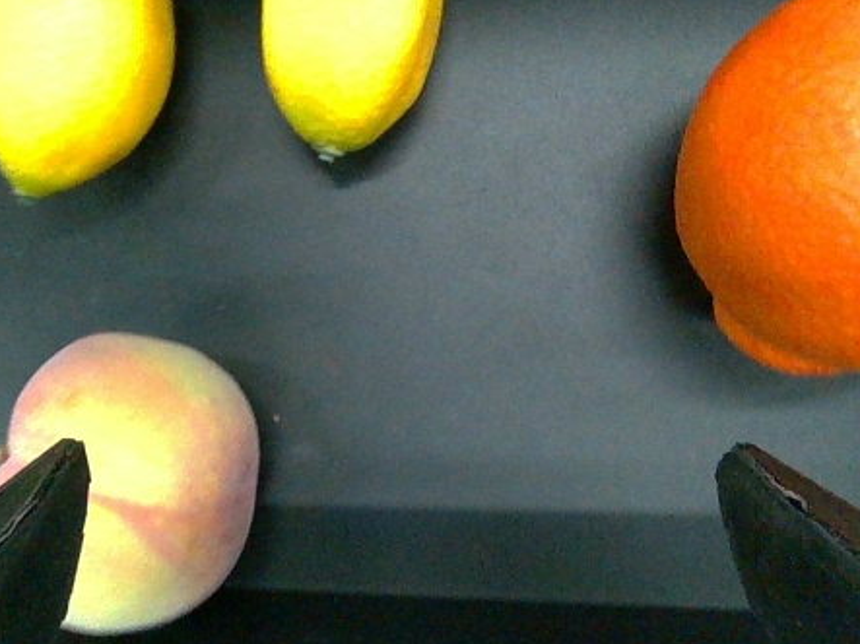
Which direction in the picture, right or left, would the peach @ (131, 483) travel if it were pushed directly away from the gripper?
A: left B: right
A: left
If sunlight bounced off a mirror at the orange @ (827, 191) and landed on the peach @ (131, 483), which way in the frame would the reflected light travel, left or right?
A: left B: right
A: left
